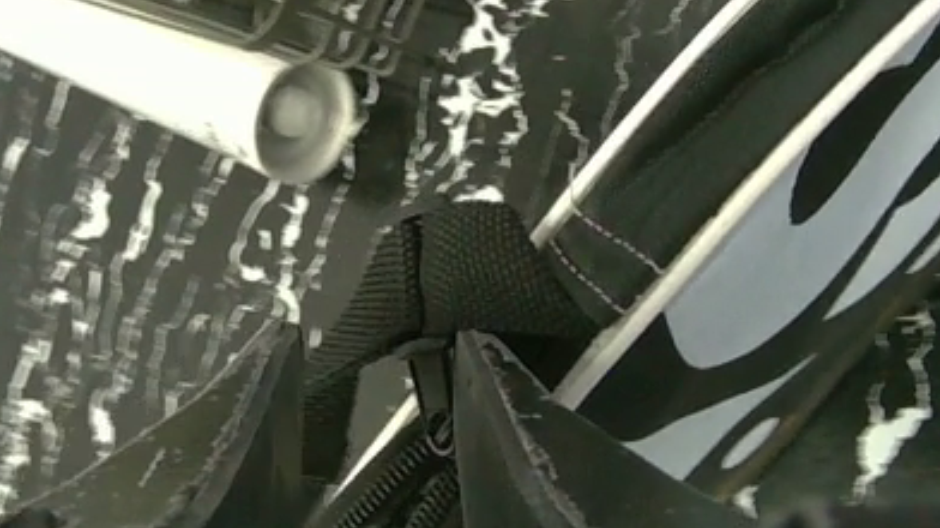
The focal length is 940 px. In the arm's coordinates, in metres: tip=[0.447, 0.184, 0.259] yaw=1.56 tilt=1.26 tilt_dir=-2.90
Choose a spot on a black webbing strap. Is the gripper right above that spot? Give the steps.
Black webbing strap: at (454, 270)
Where the gripper would land: (394, 353)
Error right in the image ~ 0.011 m
Error up in the image ~ 0.012 m
Image right, in the arm's axes = (cos(yaw), sin(yaw)) = (cos(1.56), sin(1.56)) = (0.011, 1.000)
Image up, in the arm's axes = (-sin(yaw), cos(yaw)) = (-1.000, 0.011)
Move = error right * image right + error up * image up = 0.011 * (0.011, 1.000) + 0.012 * (-1.000, 0.011) = (-0.012, 0.011) m
Goal = tip + move = (0.447, 0.184) + (-0.012, 0.011) = (0.435, 0.195) m
Distance to move = sqrt((-0.012)**2 + 0.011**2) = 0.016 m
Lined up (within 0.02 m)? 0.016 < 0.02, so yes
